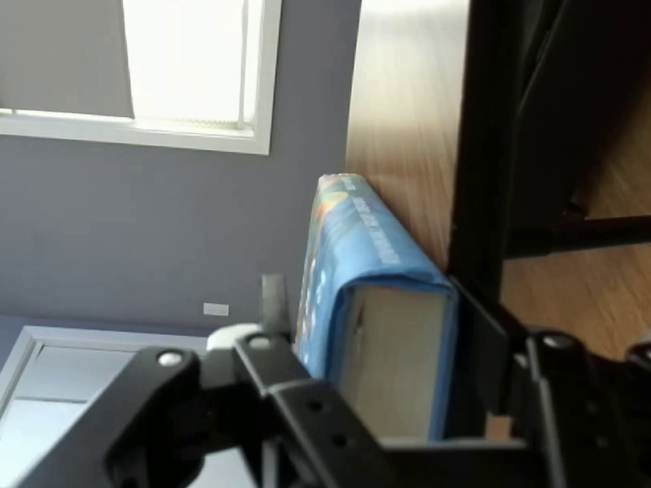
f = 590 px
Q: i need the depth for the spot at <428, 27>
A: About 23cm.
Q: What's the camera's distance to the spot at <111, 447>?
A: About 9cm.
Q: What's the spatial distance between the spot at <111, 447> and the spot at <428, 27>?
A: About 19cm.
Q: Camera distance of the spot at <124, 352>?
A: About 266cm.
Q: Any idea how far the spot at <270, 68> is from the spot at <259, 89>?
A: About 9cm.
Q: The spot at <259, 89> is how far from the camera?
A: About 203cm.
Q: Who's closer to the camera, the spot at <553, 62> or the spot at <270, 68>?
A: The spot at <553, 62>.
